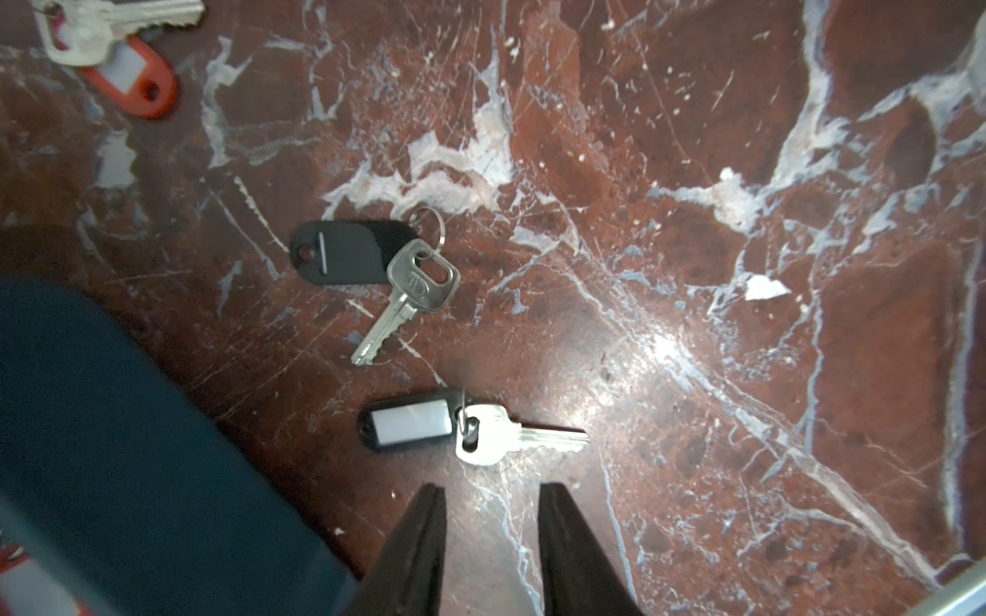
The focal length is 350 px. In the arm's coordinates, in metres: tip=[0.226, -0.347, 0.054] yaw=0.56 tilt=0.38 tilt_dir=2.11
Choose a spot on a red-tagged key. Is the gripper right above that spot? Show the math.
Red-tagged key: pixel (86, 39)
Where the gripper would land: (490, 433)
Error right in the picture ≈ -0.140 m
Error up in the picture ≈ 0.134 m
Picture right, in the arm's axes = (cos(yaw), sin(yaw)) = (cos(0.56), sin(0.56)) = (0.847, 0.531)
Picture up, in the arm's axes = (-sin(yaw), cos(yaw)) = (-0.531, 0.847)
Move = error right × picture right + error up × picture up = -0.140 × (0.847, 0.531) + 0.134 × (-0.531, 0.847) = (-0.190, 0.039) m
Target = tip + move = (0.226, -0.347) + (-0.190, 0.039) = (0.036, -0.308) m
Length of the move = √((-0.190)² + 0.039²) = 0.194 m
Lined up (within 0.02 m)? 0.194 ≥ 0.02, so no
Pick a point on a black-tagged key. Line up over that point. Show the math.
Black-tagged key: pixel (468, 432)
Where the gripper would land: (490, 433)
Error right in the picture ≈ -0.009 m
Error up in the picture ≈ 0.000 m
Picture right, in the arm's axes = (cos(yaw), sin(yaw)) = (cos(0.56), sin(0.56)) = (0.847, 0.531)
Picture up, in the arm's axes = (-sin(yaw), cos(yaw)) = (-0.531, 0.847)
Move = error right × picture right + error up × picture up = -0.009 × (0.847, 0.531) + 0.000 × (-0.531, 0.847) = (-0.008, -0.005) m
Target = tip + move = (0.226, -0.347) + (-0.008, -0.005) = (0.218, -0.352) m
Length of the move = √((-0.008)² + (-0.005)²) = 0.009 m
Lined up before the move (within 0.02 m)? 0.009 < 0.02, so yes
